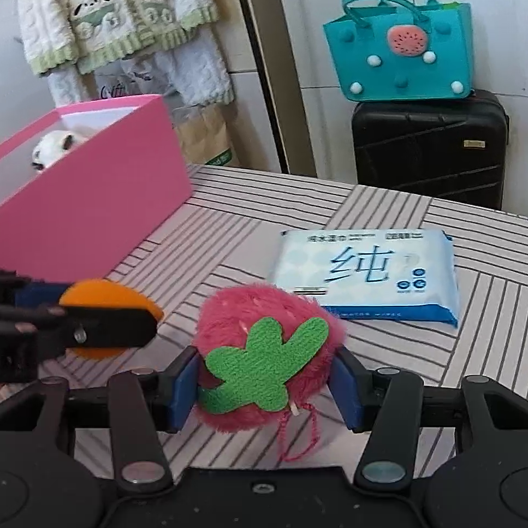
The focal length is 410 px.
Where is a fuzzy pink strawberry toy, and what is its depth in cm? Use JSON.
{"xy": [263, 355], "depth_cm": 13.3}
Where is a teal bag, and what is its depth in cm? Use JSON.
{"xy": [399, 54], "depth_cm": 71.7}
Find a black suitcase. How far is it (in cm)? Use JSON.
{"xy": [432, 147], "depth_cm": 78.3}
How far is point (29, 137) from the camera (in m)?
0.417
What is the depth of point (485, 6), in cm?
68.8
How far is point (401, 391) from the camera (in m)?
0.089
